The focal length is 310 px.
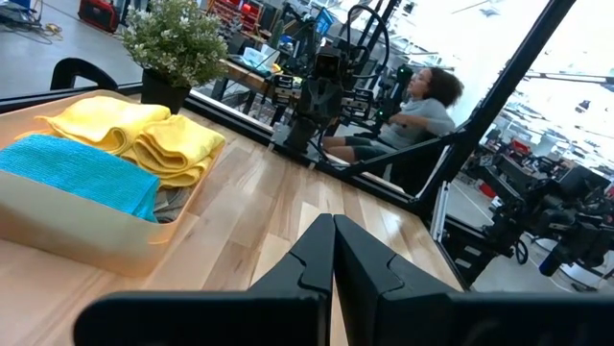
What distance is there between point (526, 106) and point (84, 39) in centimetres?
557.3

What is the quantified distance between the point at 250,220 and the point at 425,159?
575 millimetres

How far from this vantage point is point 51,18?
12.117 feet

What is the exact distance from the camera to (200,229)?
1.232 feet

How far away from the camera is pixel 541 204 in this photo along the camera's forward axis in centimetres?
78.2

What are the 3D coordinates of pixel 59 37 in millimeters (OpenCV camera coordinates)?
(-2696, -1494, 3311)

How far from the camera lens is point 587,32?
3596 millimetres

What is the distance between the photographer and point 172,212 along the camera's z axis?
1.085 ft

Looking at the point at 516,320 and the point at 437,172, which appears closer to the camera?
the point at 516,320

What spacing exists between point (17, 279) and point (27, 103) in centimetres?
31.1

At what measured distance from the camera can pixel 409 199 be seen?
2.705 feet

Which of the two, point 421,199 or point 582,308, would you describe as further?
point 421,199

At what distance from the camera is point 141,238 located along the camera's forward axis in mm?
246

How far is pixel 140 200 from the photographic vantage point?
0.971 ft

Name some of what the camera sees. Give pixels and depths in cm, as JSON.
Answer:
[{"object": "grey cloth", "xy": [173, 200], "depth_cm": 34.5}]

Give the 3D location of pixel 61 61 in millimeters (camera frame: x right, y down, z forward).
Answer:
(-442, -203, 549)

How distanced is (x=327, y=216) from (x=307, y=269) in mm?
37

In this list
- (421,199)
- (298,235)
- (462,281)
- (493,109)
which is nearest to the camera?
(298,235)
